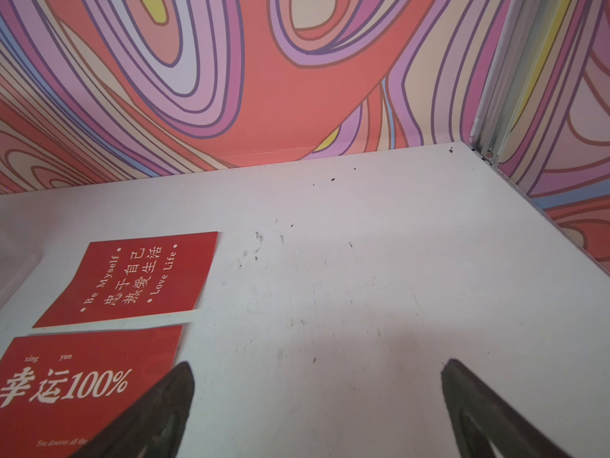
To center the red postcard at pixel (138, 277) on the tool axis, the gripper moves 18.8 cm to the left and 7.2 cm down.
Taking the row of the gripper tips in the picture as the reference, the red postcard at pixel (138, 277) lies above it.
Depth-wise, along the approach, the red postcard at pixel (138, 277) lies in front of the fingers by 15.0 cm.
